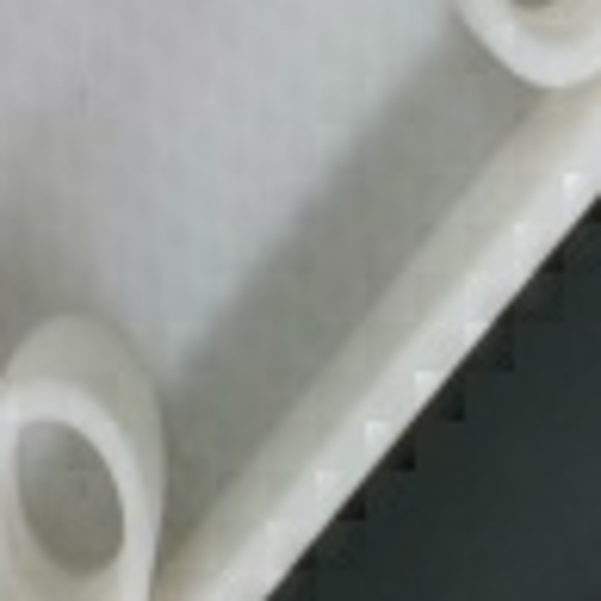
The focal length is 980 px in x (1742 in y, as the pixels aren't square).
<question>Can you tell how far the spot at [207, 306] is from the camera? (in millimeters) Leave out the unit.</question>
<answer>184</answer>
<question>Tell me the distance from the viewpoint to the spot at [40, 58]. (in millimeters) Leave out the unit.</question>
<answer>177</answer>
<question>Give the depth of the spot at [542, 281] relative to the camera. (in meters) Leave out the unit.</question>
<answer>0.188</answer>
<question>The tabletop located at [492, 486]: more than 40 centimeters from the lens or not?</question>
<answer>No</answer>
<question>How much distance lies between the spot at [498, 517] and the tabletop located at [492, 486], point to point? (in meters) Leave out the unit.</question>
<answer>0.004</answer>
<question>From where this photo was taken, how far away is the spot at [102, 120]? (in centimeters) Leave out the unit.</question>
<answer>17.9</answer>
